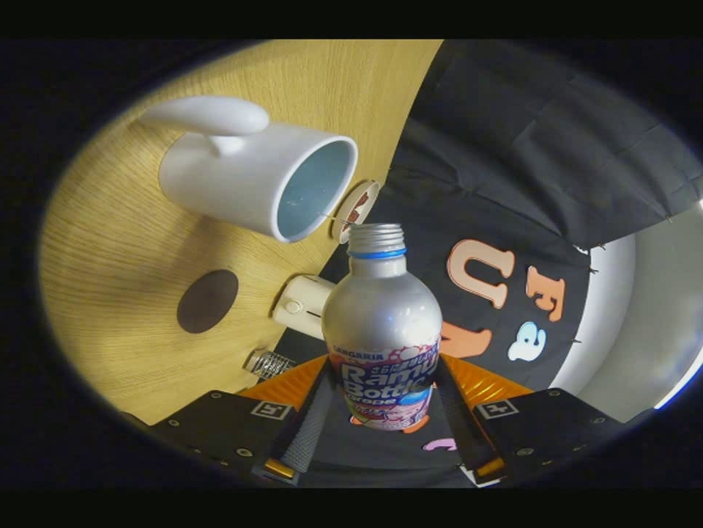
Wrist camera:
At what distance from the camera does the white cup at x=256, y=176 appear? It's about 87 millimeters away.
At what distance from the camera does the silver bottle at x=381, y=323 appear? It's about 100 millimeters away.
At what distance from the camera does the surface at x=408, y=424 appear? It's about 121 millimeters away.
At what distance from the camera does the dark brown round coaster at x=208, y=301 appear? It's about 224 millimeters away.
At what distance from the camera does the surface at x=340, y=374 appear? It's about 118 millimeters away.
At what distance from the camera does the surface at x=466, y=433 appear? It's about 64 millimeters away.
